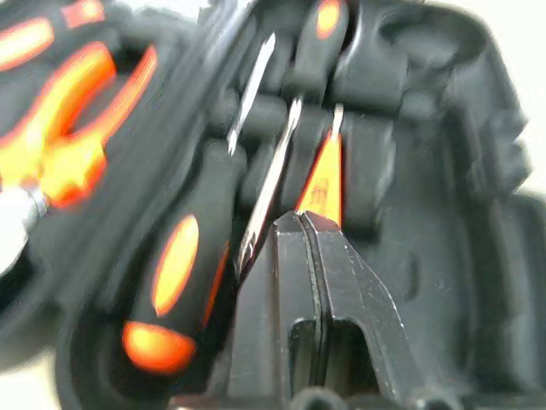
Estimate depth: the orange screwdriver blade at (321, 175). About 12.9 cm.
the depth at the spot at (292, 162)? I'd estimate 13.4 cm.
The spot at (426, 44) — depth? That's 18.5 cm.
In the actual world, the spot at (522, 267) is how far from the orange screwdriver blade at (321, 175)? About 7.4 cm apart.
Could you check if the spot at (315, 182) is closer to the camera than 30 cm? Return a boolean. true
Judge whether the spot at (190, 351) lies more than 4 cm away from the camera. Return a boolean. true
